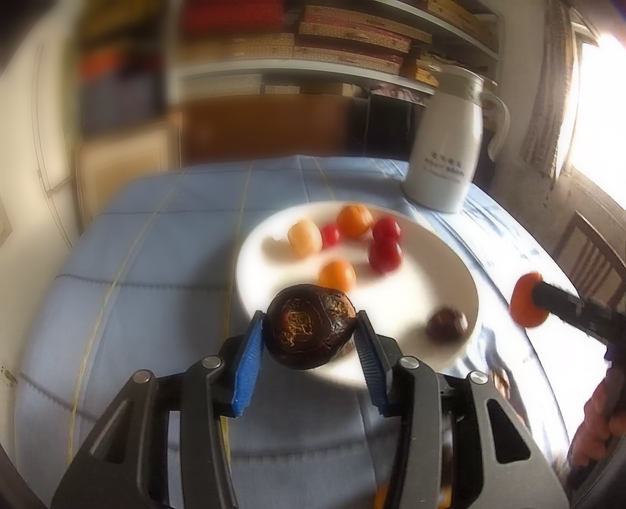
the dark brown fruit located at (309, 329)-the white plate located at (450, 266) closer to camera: The dark brown fruit
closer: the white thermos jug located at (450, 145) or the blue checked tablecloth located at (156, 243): The blue checked tablecloth
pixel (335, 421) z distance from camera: 0.151 m
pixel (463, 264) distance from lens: 0.245 m
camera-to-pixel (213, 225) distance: 0.329 m
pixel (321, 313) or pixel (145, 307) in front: Pixel (321, 313)
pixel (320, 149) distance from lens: 1.089 m
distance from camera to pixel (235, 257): 0.281 m
